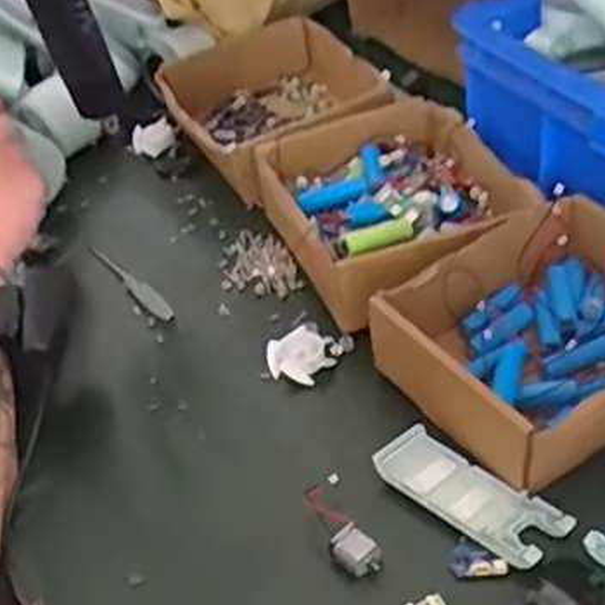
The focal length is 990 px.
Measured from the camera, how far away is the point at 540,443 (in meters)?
0.480

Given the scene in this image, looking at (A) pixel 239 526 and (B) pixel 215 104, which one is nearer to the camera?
(A) pixel 239 526

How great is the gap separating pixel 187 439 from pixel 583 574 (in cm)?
23.2

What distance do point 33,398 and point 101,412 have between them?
39 millimetres

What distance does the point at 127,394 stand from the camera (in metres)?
0.594

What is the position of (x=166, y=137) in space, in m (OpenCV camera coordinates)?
(-0.108, -0.131, 0.812)

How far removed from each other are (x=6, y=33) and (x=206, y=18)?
0.515 feet

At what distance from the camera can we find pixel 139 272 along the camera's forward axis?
0.684m

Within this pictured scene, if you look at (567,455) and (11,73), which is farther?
(11,73)

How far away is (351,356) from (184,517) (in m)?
0.149

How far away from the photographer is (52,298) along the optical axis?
60.7 centimetres

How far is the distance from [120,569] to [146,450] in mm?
81

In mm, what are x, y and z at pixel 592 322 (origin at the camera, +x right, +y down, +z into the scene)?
(172, 12, 578)

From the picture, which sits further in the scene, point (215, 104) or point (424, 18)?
point (424, 18)

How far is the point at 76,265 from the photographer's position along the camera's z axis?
69.3 cm

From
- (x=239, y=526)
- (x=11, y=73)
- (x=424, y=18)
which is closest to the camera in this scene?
(x=239, y=526)

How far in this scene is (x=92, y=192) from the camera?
790 millimetres

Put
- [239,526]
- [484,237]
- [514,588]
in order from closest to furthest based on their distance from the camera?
1. [514,588]
2. [239,526]
3. [484,237]

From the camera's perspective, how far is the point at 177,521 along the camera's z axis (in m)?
0.521

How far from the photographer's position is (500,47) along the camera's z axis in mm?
650

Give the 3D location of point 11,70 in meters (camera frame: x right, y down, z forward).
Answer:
(-0.227, -0.180, 0.807)

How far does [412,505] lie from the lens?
51.5 centimetres

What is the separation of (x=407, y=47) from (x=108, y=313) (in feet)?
1.573
